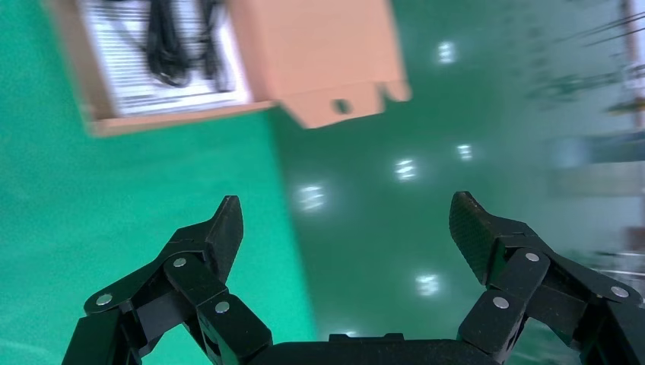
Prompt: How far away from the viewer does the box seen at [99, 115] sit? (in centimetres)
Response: about 33.8cm

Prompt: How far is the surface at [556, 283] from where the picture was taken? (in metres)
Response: about 0.097m

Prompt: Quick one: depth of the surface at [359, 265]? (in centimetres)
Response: about 61.5cm

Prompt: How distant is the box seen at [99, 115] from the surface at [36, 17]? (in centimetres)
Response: about 10.0cm

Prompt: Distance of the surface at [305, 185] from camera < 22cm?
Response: no

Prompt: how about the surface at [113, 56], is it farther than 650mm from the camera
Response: no

